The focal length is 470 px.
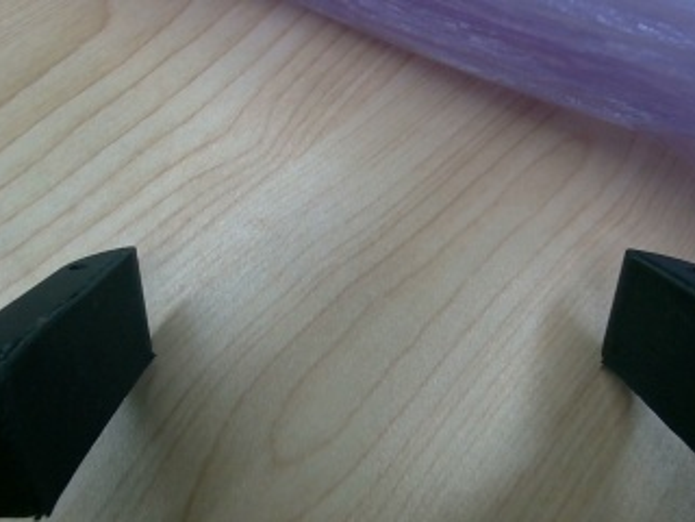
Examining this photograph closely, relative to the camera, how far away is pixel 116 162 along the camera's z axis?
4.46 inches

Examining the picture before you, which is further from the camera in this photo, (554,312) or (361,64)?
(361,64)

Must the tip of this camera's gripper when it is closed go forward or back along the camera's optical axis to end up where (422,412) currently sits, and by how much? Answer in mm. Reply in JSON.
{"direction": "back", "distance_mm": 20}

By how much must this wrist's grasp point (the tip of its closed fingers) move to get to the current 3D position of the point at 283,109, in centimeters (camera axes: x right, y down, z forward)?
(-2.4, -4.5, 0.8)

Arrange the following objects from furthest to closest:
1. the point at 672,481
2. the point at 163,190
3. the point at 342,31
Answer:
the point at 342,31 → the point at 163,190 → the point at 672,481

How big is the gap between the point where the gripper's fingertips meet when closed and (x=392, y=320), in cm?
1.5

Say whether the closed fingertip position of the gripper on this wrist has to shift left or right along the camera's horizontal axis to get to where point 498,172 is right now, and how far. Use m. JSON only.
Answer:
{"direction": "right", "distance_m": 0.029}

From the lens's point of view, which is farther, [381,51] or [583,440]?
[381,51]

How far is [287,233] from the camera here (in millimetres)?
107

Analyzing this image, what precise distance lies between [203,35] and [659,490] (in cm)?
15.1

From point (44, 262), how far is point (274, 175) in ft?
0.181

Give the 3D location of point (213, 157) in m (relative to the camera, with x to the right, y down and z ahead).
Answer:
(-0.033, -0.025, 0.114)

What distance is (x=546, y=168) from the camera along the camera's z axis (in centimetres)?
11.5

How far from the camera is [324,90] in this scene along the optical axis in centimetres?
12.4

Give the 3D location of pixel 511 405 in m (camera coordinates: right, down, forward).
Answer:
(0.032, 0.028, 0.093)

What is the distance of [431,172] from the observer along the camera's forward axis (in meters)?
0.114

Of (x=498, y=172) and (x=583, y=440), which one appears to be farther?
(x=498, y=172)

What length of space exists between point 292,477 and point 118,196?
0.074m

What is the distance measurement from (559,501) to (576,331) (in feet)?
0.109

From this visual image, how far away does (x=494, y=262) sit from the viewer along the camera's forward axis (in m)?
0.105

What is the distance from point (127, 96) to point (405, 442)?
0.108m

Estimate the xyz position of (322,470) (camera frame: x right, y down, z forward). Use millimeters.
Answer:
(-5, 39, 87)

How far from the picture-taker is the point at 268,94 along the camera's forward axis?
0.402 ft

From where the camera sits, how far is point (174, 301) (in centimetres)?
9.9

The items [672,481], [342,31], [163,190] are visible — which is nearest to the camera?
[672,481]

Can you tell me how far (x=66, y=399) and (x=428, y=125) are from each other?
98 mm

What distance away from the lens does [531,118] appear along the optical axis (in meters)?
0.121
